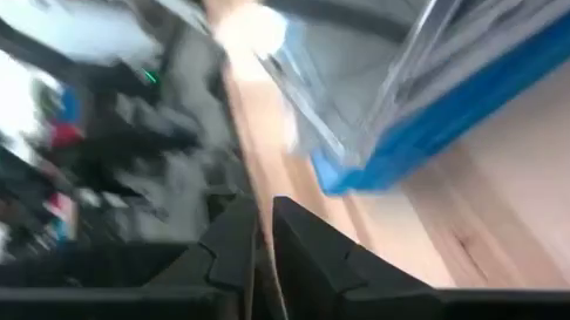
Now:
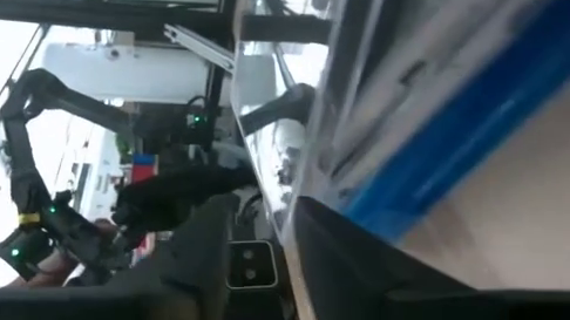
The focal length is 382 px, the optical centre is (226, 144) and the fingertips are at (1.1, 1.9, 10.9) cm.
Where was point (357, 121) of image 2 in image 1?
[436, 55]
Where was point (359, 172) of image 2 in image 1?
[419, 102]
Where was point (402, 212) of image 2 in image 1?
[419, 151]
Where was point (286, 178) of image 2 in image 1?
[326, 116]
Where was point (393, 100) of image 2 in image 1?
[476, 38]
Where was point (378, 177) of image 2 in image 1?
[428, 109]
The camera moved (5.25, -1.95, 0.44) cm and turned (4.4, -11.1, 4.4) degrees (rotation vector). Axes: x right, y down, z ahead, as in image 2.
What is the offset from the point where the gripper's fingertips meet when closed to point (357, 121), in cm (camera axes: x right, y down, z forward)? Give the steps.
Same point in image 1: (436, 55)
Lens distortion: small
With the camera's turn undone = (436, 55) rotated by (-4.4, 11.1, -4.4) degrees = (532, 55)
Disparity in x = 532 − 357 = 175 px
Pixels from centre = 532 − 226 = 306 px
Depth = (focal length × move right − pixels from centre × move ahead) ÷ disparity = (382 × 5.25 − 306 × 0.44) ÷ 175 = (2005.5 − 134.64) ÷ 175 = 1870.86 ÷ 175 = 10.7 cm
Right of the camera = (x − centre x) × depth ÷ focal length = (357 − 226) × 10.7 ÷ 382 = 3.7 cm
Down from the camera = (y − centre y) × depth ÷ focal length = (121 − 144) × 10.7 ÷ 382 = -0.6 cm
Offset = (right, down, depth) − fingertips = (3.7, -0.6, 10.7) − (1.1, 1.9, 10.9) = (2.6, -2.5, -0.2) cm
Is that point where the fingertips would close? no
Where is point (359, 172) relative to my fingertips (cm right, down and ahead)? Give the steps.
Same point in image 1: (419, 102)
Lens distortion: small
With the camera's turn undone = (419, 102) rotated by (-4.4, 11.1, -4.4) degrees = (518, 109)
Disparity in x = 518 − 359 = 159 px
Pixels from centre = 518 − 226 = 292 px
Depth = (focal length × move right − pixels from centre × move ahead) ÷ disparity = (382 × 5.25 − 292 × 0.44) ÷ 159 = (2005.5 − 128.48) ÷ 159 = 1877.02 ÷ 159 = 11.8 cm
Right of the camera = (x − centre x) × depth ÷ focal length = (359 − 226) × 11.8 ÷ 382 = 4.1 cm
Down from the camera = (y − centre y) × depth ÷ focal length = (172 − 144) × 11.8 ÷ 382 = 0.9 cm
Offset = (right, down, depth) − fingertips = (4.1, 0.9, 11.8) − (1.1, 1.9, 10.9) = (3.0, -1.0, 0.9) cm
Is that point where the fingertips would close? maybe
